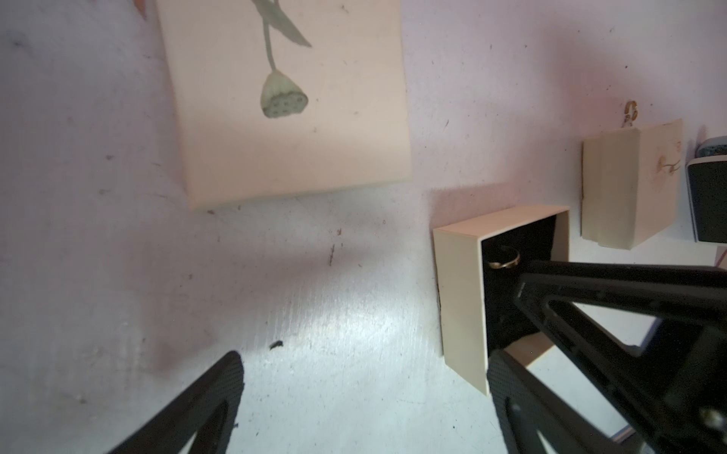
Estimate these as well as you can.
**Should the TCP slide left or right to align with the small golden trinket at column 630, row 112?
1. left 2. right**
2. right

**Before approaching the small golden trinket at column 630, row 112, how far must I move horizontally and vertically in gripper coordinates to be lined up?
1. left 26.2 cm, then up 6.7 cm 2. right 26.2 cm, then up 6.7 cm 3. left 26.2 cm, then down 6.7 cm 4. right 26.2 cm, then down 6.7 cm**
2. right 26.2 cm, then up 6.7 cm

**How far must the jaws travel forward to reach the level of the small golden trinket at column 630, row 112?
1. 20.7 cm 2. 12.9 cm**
1. 20.7 cm

